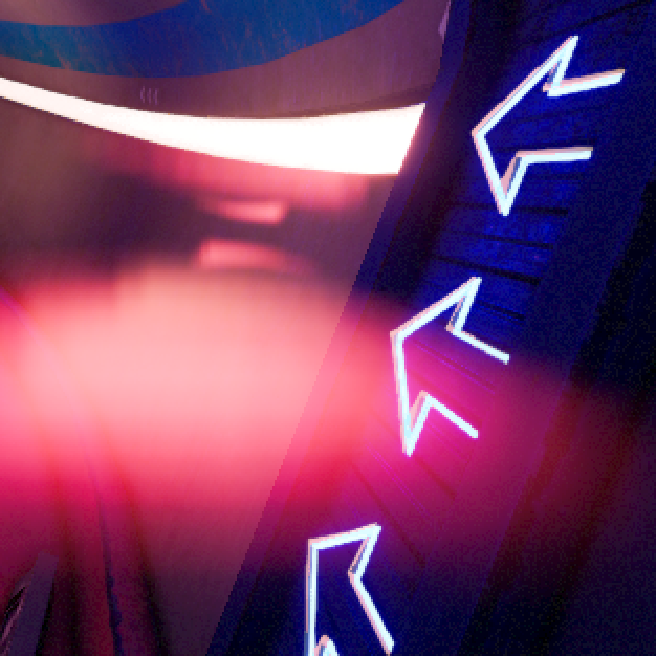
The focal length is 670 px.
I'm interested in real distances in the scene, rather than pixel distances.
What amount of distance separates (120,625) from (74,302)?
11.4 m

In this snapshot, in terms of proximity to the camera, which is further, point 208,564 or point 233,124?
point 233,124

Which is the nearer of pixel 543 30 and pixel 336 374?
pixel 543 30

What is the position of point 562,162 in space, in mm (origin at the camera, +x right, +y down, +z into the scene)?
(1149, -840, 3401)

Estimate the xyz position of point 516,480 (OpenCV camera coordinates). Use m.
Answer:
(0.66, 0.53, 2.62)

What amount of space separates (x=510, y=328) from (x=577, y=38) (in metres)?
1.63

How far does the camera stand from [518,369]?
2.81 meters

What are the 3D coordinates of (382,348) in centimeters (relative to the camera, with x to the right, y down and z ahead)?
(34, 11, 461)

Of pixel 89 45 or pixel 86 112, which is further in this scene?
pixel 86 112

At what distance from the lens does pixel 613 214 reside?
2566 mm

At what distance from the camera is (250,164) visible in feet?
37.9

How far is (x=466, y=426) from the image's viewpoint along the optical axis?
3.41m

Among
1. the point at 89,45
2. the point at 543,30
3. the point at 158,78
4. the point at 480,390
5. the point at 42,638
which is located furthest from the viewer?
the point at 89,45

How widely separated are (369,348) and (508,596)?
215 cm

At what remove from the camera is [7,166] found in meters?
24.0

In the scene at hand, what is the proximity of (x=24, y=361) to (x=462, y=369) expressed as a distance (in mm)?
17522

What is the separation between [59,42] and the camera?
20.8 m

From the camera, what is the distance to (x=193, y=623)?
809cm

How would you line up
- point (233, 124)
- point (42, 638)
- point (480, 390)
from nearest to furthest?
point (480, 390) → point (42, 638) → point (233, 124)

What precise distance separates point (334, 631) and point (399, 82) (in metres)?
4.93

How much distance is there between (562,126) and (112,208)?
1637 cm

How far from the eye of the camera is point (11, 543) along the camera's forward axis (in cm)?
1153

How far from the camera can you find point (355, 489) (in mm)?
4344
